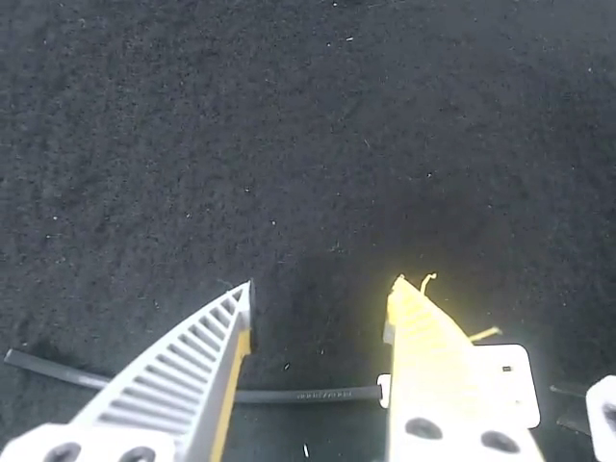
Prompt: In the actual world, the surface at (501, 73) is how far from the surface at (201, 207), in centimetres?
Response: 18.7

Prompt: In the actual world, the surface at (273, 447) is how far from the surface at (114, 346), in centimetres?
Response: 7.1

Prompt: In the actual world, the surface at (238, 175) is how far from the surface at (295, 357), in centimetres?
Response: 8.4

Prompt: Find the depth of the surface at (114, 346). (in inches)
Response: 6.6

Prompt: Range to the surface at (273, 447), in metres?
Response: 0.165

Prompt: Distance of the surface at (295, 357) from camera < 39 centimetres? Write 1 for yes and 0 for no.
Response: 1

